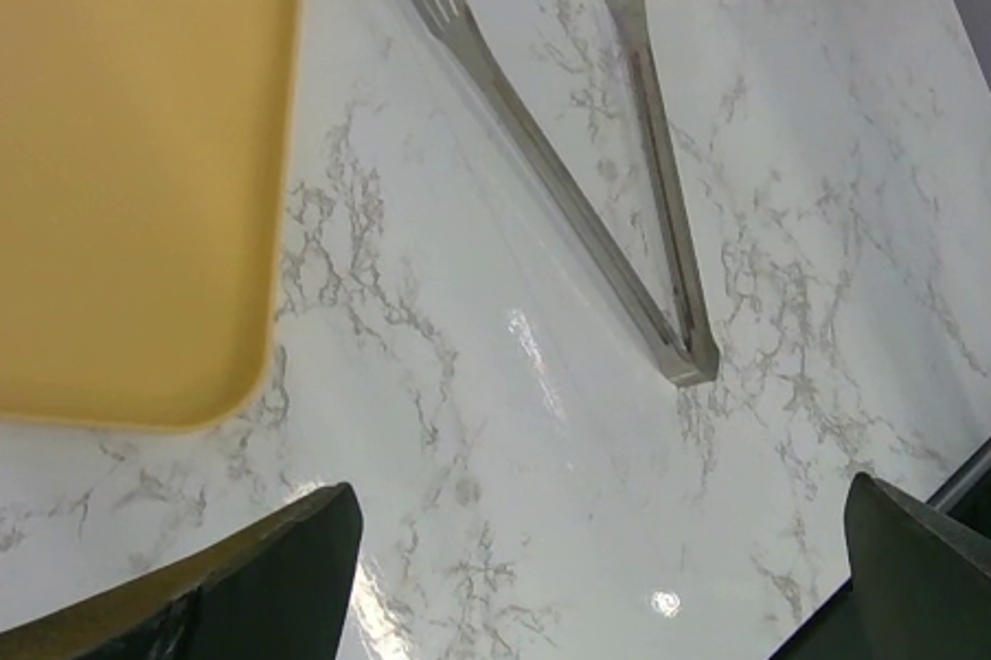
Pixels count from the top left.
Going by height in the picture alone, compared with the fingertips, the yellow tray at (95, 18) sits higher.
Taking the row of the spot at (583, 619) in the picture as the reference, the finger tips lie above it.
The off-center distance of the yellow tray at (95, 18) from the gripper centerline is 20 cm left.
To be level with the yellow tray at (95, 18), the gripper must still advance 24 cm.
